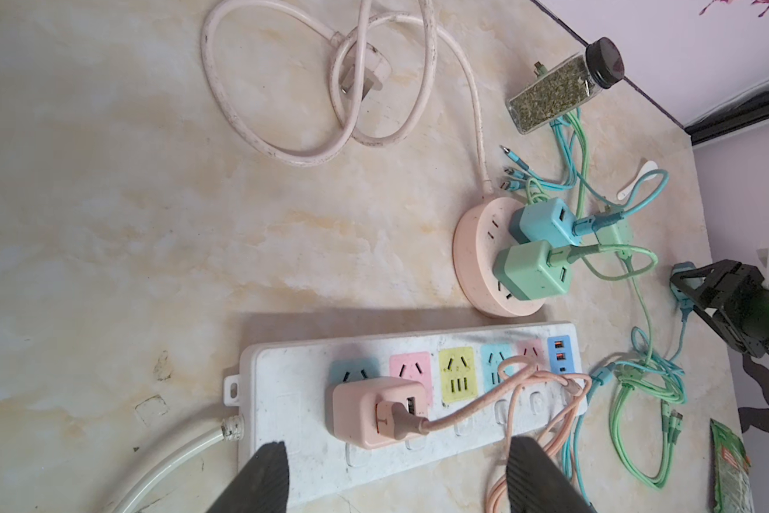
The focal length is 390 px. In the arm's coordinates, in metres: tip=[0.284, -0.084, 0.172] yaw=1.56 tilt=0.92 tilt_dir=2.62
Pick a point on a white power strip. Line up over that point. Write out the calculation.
White power strip: pixel (278, 390)
Spot straight below the gripper: (250, 416)
Error right in the picture: about 0.013 m
Error up in the picture: about 0.012 m
Picture right, in the arm's axes = (cos(yaw), sin(yaw)) = (cos(1.56), sin(1.56)) = (0.011, 1.000)
Picture up, in the arm's axes = (-sin(yaw), cos(yaw)) = (-1.000, 0.011)
Move = error right * picture right + error up * picture up = 0.013 * (0.011, 1.000) + 0.012 * (-1.000, 0.011) = (-0.012, 0.013) m
Goal = tip + move = (0.284, -0.084) + (-0.012, 0.013) = (0.272, -0.071) m
Distance to move = sqrt((-0.012)^2 + 0.013^2) = 0.018 m
Already lined up (within 0.02 m)? 0.018 < 0.02, so yes
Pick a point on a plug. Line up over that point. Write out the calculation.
Plug: pixel (363, 399)
Spot straight below the gripper: (250, 416)
Error right in the picture: about 0.042 m
Error up in the picture: about 0.008 m
Picture right, in the arm's axes = (cos(yaw), sin(yaw)) = (cos(1.56), sin(1.56)) = (0.011, 1.000)
Picture up, in the arm's axes = (-sin(yaw), cos(yaw)) = (-1.000, 0.011)
Move = error right * picture right + error up * picture up = 0.042 * (0.011, 1.000) + 0.008 * (-1.000, 0.011) = (-0.008, 0.042) m
Goal = tip + move = (0.284, -0.084) + (-0.008, 0.042) = (0.276, -0.042) m
Distance to move = sqrt((-0.008)^2 + 0.042^2) = 0.043 m
Already lined up (within 0.02 m)? 0.043 >= 0.02, so no
